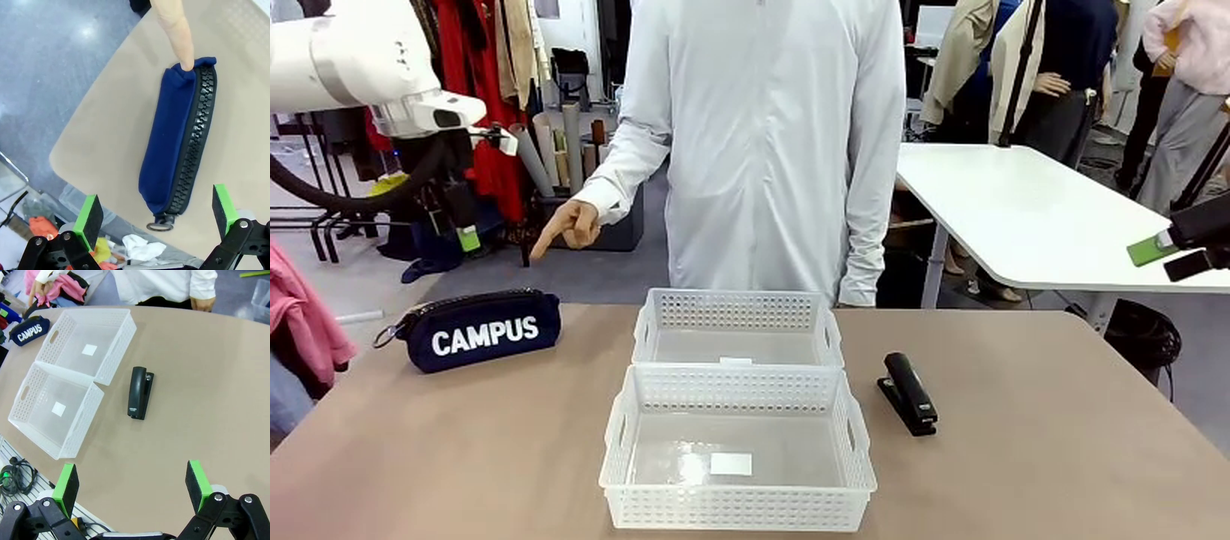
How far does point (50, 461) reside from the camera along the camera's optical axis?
21.76 inches

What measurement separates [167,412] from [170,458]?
10.2cm

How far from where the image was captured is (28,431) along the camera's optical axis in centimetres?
56.8

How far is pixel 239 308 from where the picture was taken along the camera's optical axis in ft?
4.682

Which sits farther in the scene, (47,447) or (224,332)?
(47,447)

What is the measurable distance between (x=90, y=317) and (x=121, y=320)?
13.0 cm

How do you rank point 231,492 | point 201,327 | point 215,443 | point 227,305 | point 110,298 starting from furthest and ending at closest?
point 110,298 > point 227,305 > point 201,327 > point 215,443 > point 231,492

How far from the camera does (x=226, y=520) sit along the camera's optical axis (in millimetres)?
87

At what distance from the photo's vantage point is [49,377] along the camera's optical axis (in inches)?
25.98

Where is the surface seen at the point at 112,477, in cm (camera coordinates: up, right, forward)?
(-17.0, -5.2, 46.1)

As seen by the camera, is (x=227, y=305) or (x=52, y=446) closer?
(x=52, y=446)

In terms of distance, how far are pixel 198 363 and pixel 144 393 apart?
0.149 m

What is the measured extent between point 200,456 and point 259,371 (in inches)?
9.10

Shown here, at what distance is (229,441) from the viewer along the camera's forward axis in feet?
1.256

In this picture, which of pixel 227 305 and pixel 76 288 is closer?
pixel 227 305

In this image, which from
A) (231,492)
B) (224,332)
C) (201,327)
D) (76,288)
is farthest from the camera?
(76,288)

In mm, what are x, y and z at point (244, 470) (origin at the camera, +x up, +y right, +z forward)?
(-127, 218, 352)

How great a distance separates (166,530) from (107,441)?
9.92 inches

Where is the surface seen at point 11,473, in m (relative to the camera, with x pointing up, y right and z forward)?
(-0.310, -0.563, 0.777)

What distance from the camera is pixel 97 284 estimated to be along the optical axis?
2.355m

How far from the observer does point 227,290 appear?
1524 millimetres

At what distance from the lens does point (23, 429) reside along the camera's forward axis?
556 millimetres

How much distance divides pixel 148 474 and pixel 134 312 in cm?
46.9
